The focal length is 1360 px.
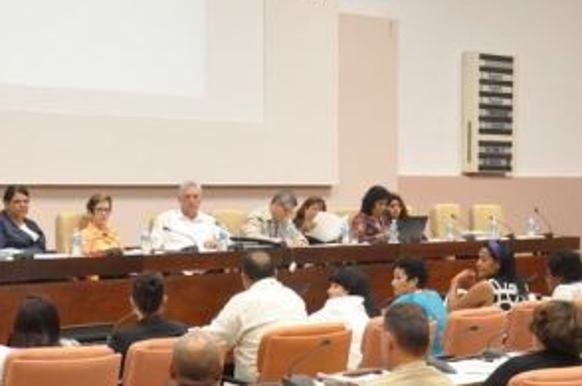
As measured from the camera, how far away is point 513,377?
447cm

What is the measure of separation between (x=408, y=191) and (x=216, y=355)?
10.2 meters

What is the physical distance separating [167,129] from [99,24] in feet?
3.50

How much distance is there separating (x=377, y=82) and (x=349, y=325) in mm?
7279

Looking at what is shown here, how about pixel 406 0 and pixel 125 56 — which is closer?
pixel 125 56

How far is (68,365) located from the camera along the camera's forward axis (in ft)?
15.3

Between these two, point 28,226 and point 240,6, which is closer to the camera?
point 28,226

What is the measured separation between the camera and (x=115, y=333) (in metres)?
5.85

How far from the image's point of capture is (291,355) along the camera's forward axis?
18.3 feet

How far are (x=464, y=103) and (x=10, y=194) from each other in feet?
22.8

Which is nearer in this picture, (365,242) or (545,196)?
(365,242)

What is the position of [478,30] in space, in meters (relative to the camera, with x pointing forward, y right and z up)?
(14.73, 2.01, 1.75)

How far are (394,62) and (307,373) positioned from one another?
8.21 metres

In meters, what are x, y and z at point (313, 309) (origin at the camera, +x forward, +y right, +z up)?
(9.29, 0.16, -0.80)

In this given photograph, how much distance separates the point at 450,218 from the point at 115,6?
3762mm

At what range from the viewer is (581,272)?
7.62m

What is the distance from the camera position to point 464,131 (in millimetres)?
14448

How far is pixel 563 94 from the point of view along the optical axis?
15.6 meters

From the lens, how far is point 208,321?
8488 millimetres

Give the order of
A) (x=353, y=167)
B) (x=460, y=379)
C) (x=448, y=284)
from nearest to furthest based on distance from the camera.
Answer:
(x=460, y=379), (x=448, y=284), (x=353, y=167)

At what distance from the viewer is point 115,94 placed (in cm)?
1057

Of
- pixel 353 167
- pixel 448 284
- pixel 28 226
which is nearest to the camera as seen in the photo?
pixel 28 226

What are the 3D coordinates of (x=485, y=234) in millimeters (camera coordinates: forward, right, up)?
(11683, 1670, -357)
